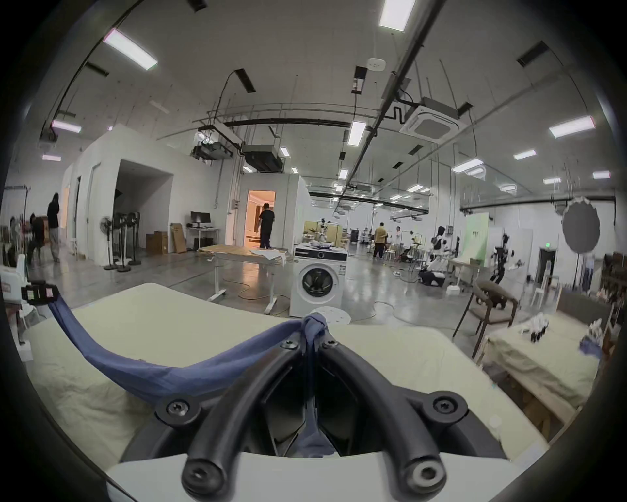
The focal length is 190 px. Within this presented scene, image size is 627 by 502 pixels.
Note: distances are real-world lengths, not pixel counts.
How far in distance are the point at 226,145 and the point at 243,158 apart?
90.2 cm

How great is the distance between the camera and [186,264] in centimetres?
370.5

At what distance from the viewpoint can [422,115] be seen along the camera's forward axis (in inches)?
89.82

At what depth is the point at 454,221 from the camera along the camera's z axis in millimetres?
5706

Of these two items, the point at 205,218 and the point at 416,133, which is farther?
the point at 205,218

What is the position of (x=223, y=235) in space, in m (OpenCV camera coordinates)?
(-3.317, -0.593, 6.320)

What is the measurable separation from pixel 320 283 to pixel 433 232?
5.96m

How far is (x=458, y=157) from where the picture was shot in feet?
17.90

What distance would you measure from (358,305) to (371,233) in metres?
6.18

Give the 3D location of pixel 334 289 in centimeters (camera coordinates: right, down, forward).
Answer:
(23.5, 43.6, 207.0)

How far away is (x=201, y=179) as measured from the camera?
5.48 m

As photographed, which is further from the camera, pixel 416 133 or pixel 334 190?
pixel 334 190

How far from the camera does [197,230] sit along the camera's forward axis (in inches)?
210.14

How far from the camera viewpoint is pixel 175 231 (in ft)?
14.88

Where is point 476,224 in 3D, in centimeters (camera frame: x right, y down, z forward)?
(453.3, -73.9, 383.3)

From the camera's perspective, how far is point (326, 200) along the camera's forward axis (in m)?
8.35

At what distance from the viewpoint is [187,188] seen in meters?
4.88

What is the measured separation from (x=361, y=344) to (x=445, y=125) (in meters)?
3.78

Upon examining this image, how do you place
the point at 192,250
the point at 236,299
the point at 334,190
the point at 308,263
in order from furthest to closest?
the point at 334,190
the point at 192,250
the point at 236,299
the point at 308,263

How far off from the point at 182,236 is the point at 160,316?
17.491 ft

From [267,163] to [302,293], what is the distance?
17.718ft

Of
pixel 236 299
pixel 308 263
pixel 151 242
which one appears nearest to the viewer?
pixel 308 263

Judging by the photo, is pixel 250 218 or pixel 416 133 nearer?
pixel 416 133
